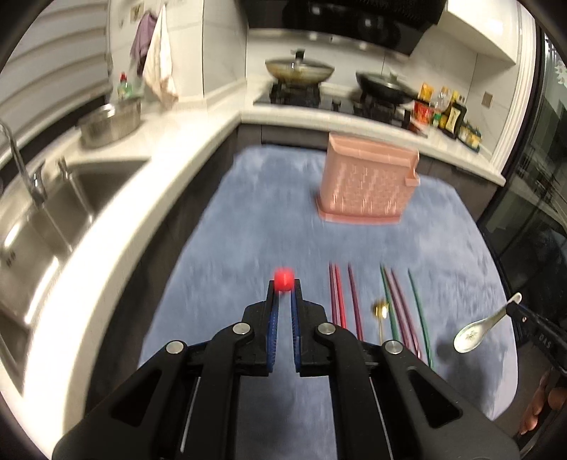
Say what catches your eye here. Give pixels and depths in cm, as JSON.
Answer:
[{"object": "slim red chopstick", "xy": [340, 295], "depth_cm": 30.6}]

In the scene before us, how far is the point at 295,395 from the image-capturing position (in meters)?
0.21

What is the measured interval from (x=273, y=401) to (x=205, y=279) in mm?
201

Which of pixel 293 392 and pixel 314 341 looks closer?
pixel 314 341

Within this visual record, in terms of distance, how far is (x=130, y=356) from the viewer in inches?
10.02

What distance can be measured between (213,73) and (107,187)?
62.9 centimetres

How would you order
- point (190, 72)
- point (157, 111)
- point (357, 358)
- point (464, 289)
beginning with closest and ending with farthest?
point (357, 358)
point (464, 289)
point (190, 72)
point (157, 111)

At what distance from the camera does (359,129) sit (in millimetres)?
692

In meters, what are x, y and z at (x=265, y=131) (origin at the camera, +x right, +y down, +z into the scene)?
(-0.070, -0.366, 0.754)

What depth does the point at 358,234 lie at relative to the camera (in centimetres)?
39.4

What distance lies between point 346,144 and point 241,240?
0.25 m

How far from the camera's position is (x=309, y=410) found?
0.19 metres

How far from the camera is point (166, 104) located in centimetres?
65.3

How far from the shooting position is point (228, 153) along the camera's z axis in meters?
0.70

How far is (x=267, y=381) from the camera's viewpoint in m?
0.22

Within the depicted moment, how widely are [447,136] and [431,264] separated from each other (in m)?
1.01

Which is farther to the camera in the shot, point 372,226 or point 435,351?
point 372,226

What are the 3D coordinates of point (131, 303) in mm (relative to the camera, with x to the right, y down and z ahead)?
(-246, 119, 273)
